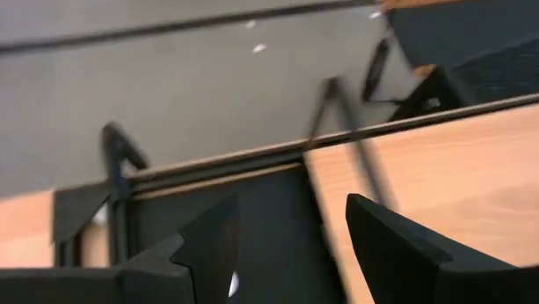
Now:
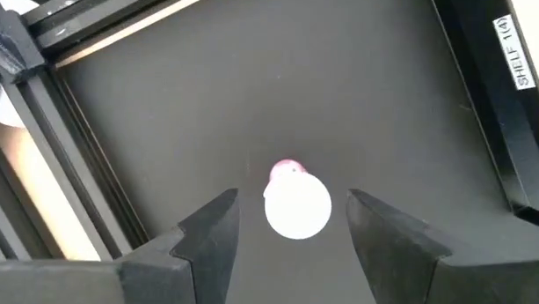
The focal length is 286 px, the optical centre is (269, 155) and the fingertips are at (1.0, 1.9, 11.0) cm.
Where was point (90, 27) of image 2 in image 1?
[158, 186]
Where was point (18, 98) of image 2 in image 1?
[111, 211]
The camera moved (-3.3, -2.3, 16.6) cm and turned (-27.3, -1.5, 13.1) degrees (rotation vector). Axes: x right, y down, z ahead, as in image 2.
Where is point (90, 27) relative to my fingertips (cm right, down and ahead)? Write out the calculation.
Same point in image 1: (158, 186)
Lens distortion: small
Without the rotation = (158, 186) rotated by (27.3, 1.5, -13.1) degrees = (156, 72)
Disparity in x = 156 - 90 = 66 px
Pixels from centre = 156 - 269 = -113 px
Depth = (focal length · move right - pixels from centre · move ahead) / disparity = (286 · (-3.3) - (-113) · 16.6) / 66 = (-943.8 - (-1875.8)) / 66 = 932 / 66 = 14.1 cm
Right of the camera = (x - centre x) · depth / focal length = (90 - 269) · 14.1 / 286 = -8.8 cm
Down from the camera = (y - centre y) · depth / focal length = (27 - 155) · 14.1 / 286 = -6.3 cm
From the fingertips = (right, down, depth) - fingertips = (-8.8, -6.3, 14.1) - (1.0, 1.9, 11.0) = (-9.8, -8.2, 3.1) cm
Between the fingers? no
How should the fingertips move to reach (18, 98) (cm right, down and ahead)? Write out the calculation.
Same point in image 1: (111, 211)
Lens distortion: small
Without the rotation = (111, 211) rotated by (27.3, 1.5, -13.1) degrees = (123, 107)
Disparity in x = 123 - 18 = 105 px
Pixels from centre = 123 - 269 = -146 px
Depth = (focal length · move right - pixels from centre · move ahead) / disparity = (286 · (-3.3) - (-146) · 16.6) / 105 = (-943.8 - (-2423.6)) / 105 = 1479.8 / 105 = 14.1 cm
Right of the camera ≈ -12.6 cm
Down from the camera ≈ -2.9 cm
From the fingertips = (right, down, depth) - fingertips = (-12.6, -2.9, 14.1) - (1.0, 1.9, 11.0) = (-13.6, -4.8, 3.1) cm
Between the fingers? no
